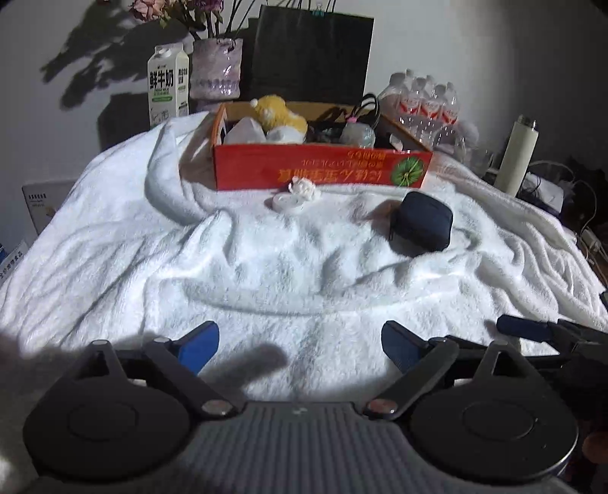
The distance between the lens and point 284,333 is 8.0 in.
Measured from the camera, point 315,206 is 14.3 in away.
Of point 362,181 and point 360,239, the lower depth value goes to point 360,239.
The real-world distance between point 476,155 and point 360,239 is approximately 14.9 in.
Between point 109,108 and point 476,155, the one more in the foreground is point 476,155.
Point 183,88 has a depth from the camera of 19.7 in.
